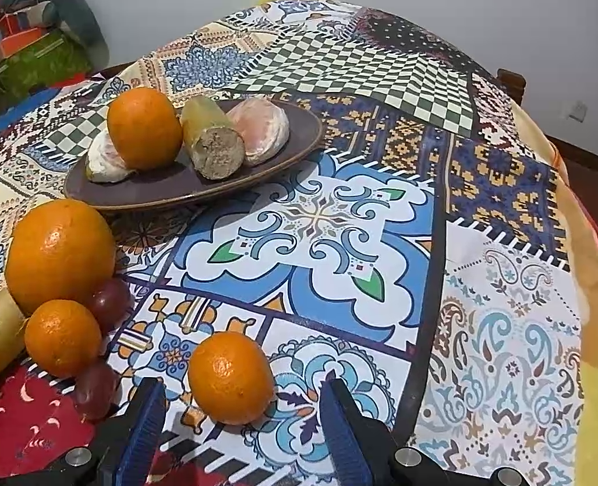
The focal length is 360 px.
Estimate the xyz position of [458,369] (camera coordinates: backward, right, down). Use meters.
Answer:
(-0.147, 0.076, 0.054)

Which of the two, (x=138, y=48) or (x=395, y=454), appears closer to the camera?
(x=395, y=454)

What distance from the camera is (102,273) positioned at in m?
0.160

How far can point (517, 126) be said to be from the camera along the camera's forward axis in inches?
15.09

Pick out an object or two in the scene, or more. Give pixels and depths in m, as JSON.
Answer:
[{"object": "patchwork patterned cloth", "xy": [507, 333], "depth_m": 0.161}, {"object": "brown plate", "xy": [158, 187], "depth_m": 0.228}, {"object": "lone tangerine", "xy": [230, 377], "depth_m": 0.111}]

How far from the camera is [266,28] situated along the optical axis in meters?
0.469

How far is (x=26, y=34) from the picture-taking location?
1.024m

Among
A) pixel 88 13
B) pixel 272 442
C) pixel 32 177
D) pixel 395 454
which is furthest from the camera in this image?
pixel 88 13

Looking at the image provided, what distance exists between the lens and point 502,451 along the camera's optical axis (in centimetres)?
12.4

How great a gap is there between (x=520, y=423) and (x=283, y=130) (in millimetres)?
227

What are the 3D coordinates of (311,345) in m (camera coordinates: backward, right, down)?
(-0.145, 0.006, 0.042)

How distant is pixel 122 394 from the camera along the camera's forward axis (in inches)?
5.08

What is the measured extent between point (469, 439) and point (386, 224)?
116 mm

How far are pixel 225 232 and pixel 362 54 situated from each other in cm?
37.2

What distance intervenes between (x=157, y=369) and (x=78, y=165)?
0.657 ft

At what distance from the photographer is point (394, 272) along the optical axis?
170mm

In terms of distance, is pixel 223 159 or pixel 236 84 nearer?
pixel 223 159

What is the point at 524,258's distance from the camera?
0.191 meters
